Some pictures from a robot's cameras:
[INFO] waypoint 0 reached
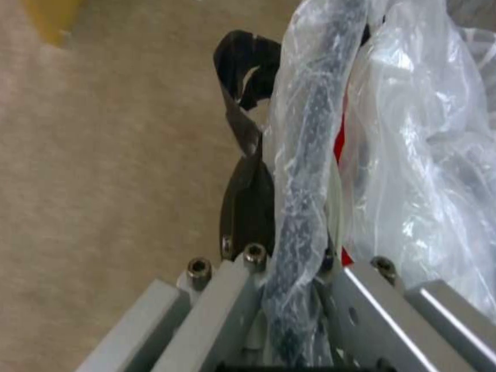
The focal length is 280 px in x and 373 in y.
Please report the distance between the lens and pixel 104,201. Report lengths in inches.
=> 14.9 inches
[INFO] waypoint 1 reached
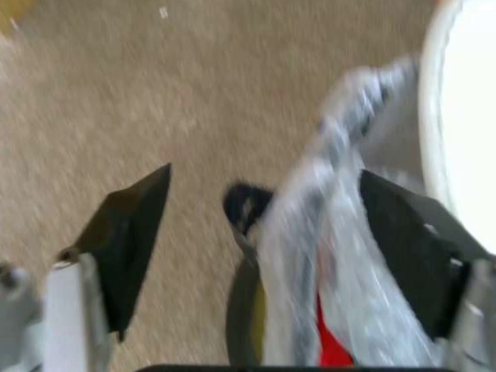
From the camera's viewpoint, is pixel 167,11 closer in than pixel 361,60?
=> yes
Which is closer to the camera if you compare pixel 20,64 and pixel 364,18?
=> pixel 20,64
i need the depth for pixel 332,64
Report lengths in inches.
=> 20.3 inches
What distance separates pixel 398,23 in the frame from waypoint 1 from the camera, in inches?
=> 23.0 inches
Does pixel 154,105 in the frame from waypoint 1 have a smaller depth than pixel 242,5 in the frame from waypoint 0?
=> yes
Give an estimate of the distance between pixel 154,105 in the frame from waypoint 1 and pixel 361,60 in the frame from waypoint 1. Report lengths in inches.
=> 15.3 inches
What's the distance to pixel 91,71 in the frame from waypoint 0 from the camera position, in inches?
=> 16.3 inches
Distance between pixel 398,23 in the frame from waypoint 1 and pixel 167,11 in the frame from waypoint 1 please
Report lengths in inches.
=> 18.4 inches
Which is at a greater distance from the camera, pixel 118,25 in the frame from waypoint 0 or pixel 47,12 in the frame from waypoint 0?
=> pixel 118,25 in the frame from waypoint 0
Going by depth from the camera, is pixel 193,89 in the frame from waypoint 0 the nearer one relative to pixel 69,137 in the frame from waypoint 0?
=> no
